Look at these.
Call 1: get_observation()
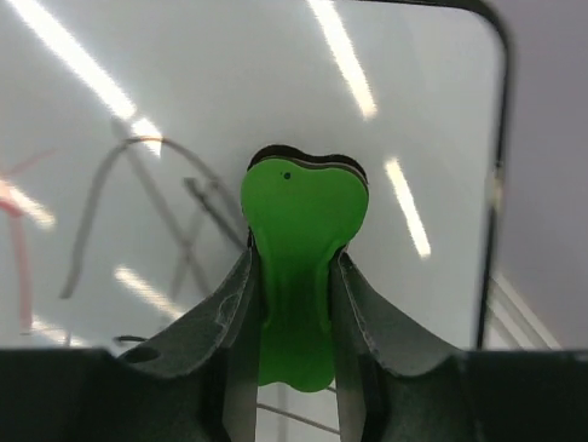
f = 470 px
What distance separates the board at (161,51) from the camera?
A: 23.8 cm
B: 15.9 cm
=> B
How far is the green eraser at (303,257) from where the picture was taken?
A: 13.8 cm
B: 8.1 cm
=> A
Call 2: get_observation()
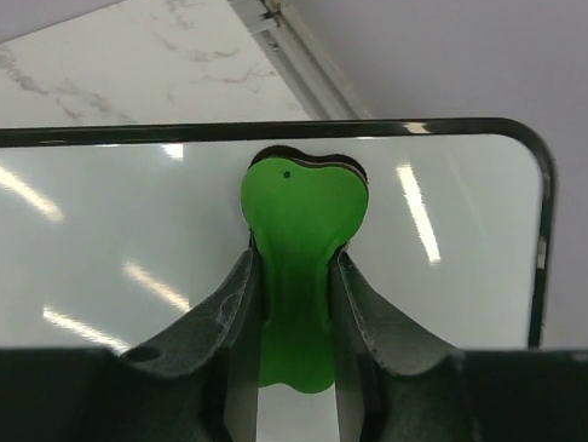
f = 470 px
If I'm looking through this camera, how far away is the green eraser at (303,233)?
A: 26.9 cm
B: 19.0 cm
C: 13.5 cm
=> C
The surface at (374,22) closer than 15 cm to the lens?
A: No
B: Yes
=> A
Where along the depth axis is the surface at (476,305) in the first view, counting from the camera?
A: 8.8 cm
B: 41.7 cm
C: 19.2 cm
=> C
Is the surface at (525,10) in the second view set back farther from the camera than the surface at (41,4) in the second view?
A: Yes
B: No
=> B
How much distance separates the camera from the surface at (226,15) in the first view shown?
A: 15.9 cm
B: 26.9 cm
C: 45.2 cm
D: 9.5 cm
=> A
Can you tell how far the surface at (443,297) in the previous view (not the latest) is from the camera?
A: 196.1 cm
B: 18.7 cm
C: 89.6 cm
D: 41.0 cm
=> B
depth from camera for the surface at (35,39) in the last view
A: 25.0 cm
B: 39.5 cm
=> B
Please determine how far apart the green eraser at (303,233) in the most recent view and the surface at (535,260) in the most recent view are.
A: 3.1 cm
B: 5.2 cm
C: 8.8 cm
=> C
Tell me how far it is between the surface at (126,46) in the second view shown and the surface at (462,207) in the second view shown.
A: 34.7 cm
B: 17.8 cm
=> A
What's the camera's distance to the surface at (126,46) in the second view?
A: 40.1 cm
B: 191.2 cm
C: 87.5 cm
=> A
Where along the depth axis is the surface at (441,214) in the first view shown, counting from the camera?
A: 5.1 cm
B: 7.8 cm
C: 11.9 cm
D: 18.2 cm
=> D
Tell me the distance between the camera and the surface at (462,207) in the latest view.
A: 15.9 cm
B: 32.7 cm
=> A
